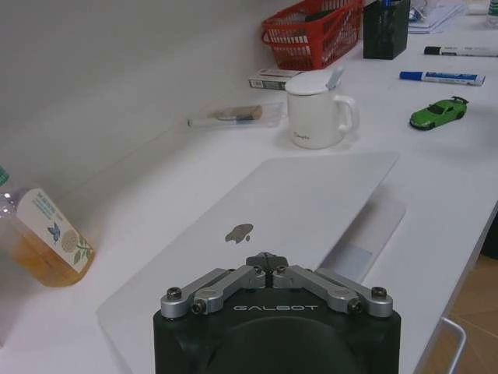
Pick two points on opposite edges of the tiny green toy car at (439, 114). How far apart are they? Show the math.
Actual size ≈ 3.5 cm
Edge pixels: (435, 103), (443, 124)
Size in pixels = √((443 − 435)² + (124 − 103)²) = 22 px
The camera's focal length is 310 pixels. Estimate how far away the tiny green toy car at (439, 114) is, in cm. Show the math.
Depth = focal length × actual size / size in pixels = 310 × 3.5 / 22 = 49.3 cm
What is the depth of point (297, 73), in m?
0.689
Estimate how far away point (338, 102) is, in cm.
43.6
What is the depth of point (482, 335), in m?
0.870
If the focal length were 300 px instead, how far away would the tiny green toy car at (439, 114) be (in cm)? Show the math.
Depth = focal length × actual size / size in pixels = 300 × 3.5 / 22 = 47.7 cm
